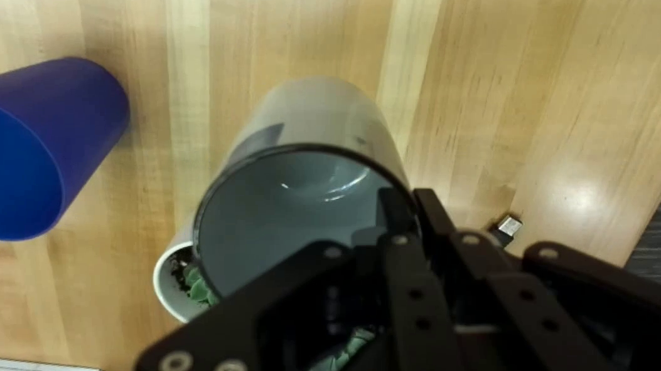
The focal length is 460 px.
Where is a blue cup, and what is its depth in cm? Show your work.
Location: (80, 110)
Edges: (4, 73), (48, 231)
Apparent size = sqrt((48 - 4)**2 + (231 - 73)**2) = 164 px
True size ~ 8.6 cm
Distance = focal length * true size / apparent size = 460 * 8.6 / 164 = 24.1 cm
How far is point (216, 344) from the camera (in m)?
0.087
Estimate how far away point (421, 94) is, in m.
0.290
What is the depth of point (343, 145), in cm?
14.3
